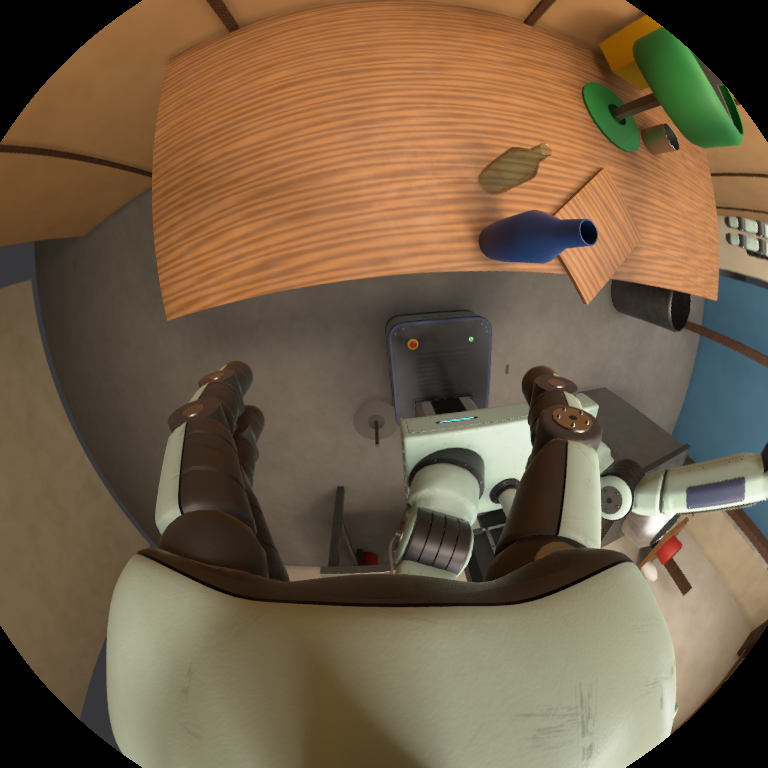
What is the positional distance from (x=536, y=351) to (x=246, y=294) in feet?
5.180

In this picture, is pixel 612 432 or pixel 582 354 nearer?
pixel 612 432

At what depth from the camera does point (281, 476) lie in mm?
1798

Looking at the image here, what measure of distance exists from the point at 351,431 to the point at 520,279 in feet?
4.421

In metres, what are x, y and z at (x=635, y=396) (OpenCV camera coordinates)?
(2.237, 0.111, 1.701)

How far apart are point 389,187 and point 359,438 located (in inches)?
56.77

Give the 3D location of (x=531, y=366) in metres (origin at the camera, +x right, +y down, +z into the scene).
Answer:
(0.924, -0.110, 1.540)

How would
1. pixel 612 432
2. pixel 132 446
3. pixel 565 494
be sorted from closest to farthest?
pixel 565 494 → pixel 612 432 → pixel 132 446

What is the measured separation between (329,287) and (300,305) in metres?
0.180

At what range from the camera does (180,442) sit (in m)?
0.065

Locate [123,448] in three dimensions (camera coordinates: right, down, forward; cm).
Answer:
(-245.1, 60.7, 168.7)

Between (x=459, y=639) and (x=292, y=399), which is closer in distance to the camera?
(x=459, y=639)

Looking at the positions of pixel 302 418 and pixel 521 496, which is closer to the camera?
pixel 521 496

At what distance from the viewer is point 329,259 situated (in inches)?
20.36

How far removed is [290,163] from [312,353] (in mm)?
1089

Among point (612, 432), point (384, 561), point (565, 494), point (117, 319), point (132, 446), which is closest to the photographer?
point (565, 494)

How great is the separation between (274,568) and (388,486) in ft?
6.322

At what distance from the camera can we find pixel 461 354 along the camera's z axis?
1.215 meters

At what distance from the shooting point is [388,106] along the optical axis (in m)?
0.373

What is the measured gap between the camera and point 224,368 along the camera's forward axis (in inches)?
5.29

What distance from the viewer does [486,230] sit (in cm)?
46.1

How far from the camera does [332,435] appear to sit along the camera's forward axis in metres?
1.667

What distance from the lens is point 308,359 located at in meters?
1.463
